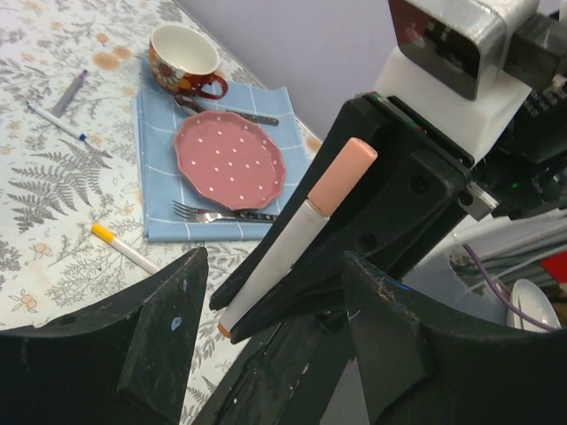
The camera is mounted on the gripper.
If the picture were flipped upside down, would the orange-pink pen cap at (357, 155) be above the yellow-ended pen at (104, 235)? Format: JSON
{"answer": "no"}

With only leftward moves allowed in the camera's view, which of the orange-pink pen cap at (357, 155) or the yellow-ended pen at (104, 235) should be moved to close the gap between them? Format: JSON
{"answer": "the orange-pink pen cap"}

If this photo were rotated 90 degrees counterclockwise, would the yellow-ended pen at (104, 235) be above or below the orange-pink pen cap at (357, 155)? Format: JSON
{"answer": "below"}

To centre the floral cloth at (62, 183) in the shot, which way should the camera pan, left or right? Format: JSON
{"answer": "left"}

